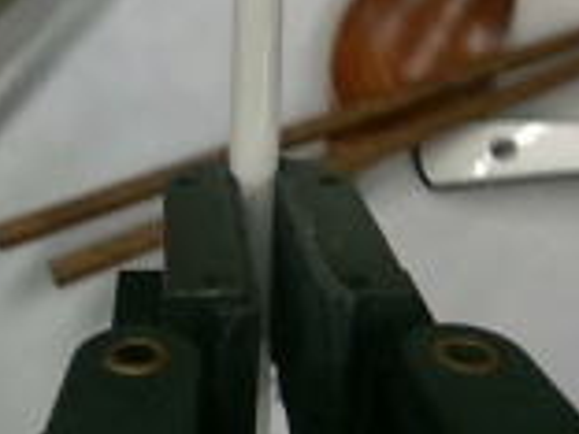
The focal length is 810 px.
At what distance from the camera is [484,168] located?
0.685ft

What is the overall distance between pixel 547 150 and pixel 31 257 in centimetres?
13.4

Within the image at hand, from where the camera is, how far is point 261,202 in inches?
3.51

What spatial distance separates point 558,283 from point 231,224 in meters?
0.150

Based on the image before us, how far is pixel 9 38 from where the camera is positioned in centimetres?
22.3

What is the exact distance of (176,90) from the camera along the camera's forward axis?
22.1cm

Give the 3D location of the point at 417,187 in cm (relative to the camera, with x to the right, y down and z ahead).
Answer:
(3.3, -0.8, 21.6)

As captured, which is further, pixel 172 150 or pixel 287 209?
pixel 172 150

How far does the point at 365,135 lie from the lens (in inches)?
8.11

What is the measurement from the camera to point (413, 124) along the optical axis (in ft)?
0.672

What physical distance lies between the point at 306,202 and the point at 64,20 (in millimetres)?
163

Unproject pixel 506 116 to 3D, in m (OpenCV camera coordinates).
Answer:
(0.055, -0.026, 0.214)

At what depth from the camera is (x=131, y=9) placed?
0.226 meters

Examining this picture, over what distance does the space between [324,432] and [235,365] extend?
1.2cm

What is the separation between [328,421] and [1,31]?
0.609 feet

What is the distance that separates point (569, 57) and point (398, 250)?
0.067m

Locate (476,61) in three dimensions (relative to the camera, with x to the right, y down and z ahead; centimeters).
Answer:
(4.7, -4.0, 21.0)

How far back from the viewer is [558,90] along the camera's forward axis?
22.3 cm

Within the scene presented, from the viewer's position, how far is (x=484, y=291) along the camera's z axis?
0.689 ft

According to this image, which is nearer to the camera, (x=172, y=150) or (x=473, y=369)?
(x=473, y=369)
